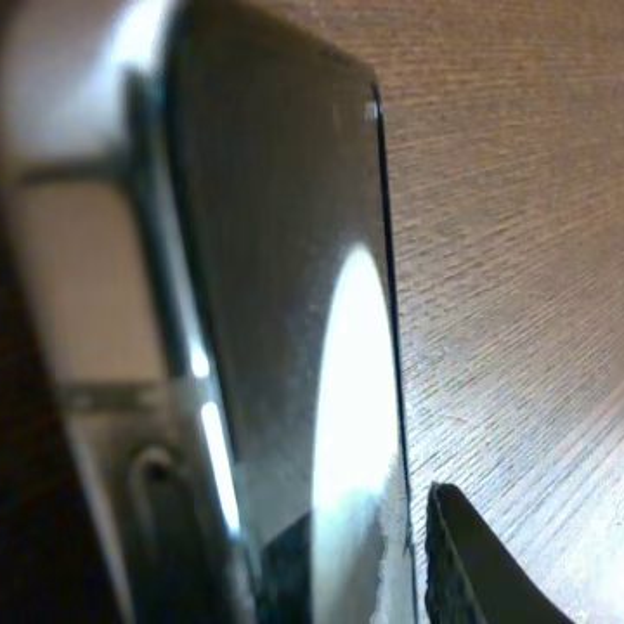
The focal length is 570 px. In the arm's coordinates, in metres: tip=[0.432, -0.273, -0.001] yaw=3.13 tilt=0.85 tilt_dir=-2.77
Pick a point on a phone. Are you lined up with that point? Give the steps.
Phone: pixel (193, 175)
Where the gripper would land if lowered straight down: (362, 501)
Gap right in the image ≈ -0.031 m
Gap up in the image ≈ 0.054 m
Image right, in the arm's axes = (cos(yaw), sin(yaw)) = (cos(3.13), sin(3.13)) = (-1.000, 0.012)
Image up, in the arm's axes = (-sin(yaw), cos(yaw)) = (-0.012, -1.000)
Move = gap right * image right + gap up * image up = -0.031 * (-1.000, 0.012) + 0.054 * (-0.012, -1.000) = (0.030, -0.054) m
New position = tip + move = (0.432, -0.273) + (0.030, -0.054) = (0.462, -0.327) m
Distance to move = sqrt(0.030^2 + (-0.054)^2) = 0.062 m
Lined up (within 0.02 m)? 0.062 >= 0.02, so no
